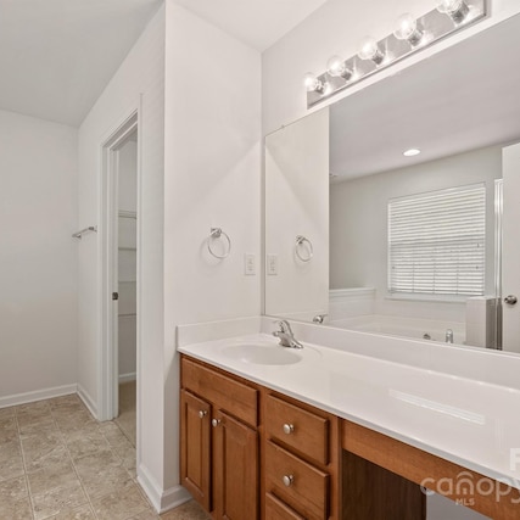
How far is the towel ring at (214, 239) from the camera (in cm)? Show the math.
Edge pixels: (219, 227), (219, 259)
Actual size ≈ 17.4 cm
Size in the image = 259 - 227 = 32 px
Focal length ≈ 350 px
Distance from the camera = focal length * actual size / size in the image = 350 * 17.4 / 32 = 190.3 cm
